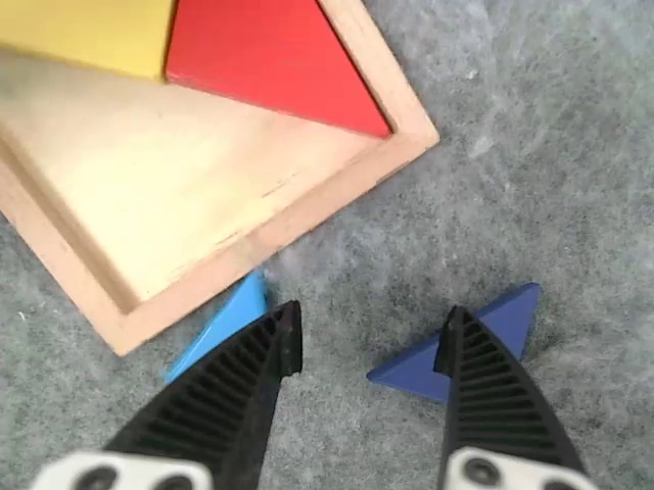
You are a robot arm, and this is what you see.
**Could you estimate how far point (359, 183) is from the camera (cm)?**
14.9

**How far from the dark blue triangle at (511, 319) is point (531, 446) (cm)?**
8.1

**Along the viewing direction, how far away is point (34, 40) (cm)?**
13.1

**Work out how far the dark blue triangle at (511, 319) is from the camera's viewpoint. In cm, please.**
15.8

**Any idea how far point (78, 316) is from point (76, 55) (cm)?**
8.0

